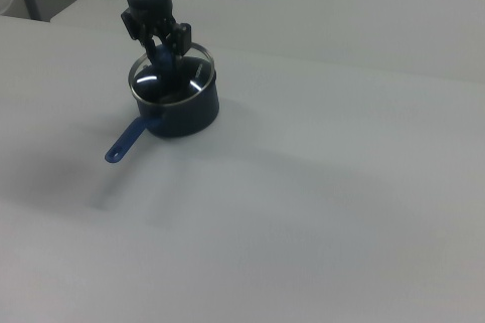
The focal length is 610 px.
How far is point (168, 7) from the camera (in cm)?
105.0
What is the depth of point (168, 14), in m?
1.055
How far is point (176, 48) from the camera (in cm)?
110.1
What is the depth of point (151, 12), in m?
1.032
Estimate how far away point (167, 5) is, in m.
1.046
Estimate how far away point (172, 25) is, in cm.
106.5
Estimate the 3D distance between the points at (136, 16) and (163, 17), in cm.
4.6
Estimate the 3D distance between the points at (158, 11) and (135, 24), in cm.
11.0
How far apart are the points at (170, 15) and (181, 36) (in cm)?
4.2
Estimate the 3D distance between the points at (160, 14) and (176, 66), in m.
0.128
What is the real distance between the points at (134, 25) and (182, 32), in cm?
12.1
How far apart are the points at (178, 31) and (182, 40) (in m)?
0.020
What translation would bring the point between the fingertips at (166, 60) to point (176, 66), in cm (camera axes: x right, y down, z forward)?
2.2, 1.2, -2.5
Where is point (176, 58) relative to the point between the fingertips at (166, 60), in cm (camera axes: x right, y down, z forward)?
2.3, -0.2, -3.6
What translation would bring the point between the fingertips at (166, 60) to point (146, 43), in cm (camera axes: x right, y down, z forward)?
-3.6, -3.1, -1.7
